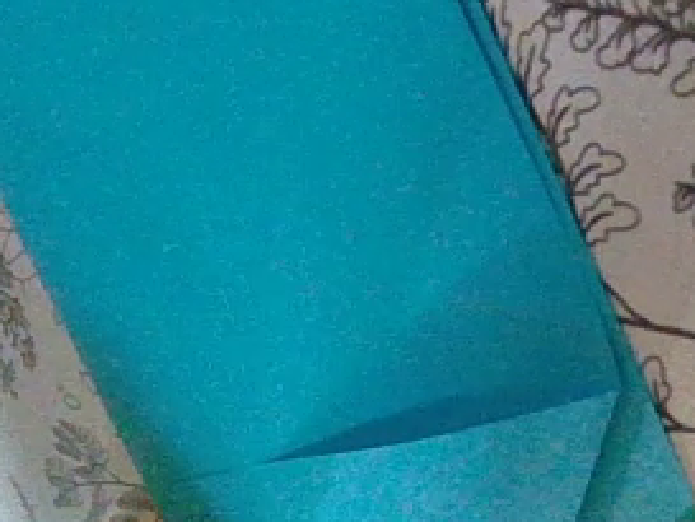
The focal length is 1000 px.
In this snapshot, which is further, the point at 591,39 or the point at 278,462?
the point at 278,462

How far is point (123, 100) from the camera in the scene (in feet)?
0.39

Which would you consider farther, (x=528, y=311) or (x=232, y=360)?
(x=232, y=360)

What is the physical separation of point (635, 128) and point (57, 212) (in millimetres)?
96

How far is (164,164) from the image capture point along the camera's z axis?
4.65 inches

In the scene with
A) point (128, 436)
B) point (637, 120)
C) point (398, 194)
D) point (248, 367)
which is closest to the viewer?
point (637, 120)

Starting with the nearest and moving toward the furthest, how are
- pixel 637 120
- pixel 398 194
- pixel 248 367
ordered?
pixel 637 120 → pixel 398 194 → pixel 248 367

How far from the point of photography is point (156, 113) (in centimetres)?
11.5

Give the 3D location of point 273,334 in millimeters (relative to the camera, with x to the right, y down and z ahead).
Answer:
(-8, 8, 112)

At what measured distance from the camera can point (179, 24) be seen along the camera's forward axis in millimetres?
106

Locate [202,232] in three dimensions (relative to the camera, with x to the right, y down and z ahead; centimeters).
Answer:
(-1.6, -0.3, 11.7)

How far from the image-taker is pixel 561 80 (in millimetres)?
72

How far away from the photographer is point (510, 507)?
9.1cm

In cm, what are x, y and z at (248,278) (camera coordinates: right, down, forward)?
(-1.1, 0.2, 11.2)

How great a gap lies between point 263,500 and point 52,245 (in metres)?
0.05

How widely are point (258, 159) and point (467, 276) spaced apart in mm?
29

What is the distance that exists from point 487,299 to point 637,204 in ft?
0.06

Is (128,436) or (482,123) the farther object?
(128,436)

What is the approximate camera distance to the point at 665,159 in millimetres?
67

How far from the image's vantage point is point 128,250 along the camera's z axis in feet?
0.43

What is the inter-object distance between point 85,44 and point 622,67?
75 mm

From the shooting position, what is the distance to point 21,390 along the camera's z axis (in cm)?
18.1
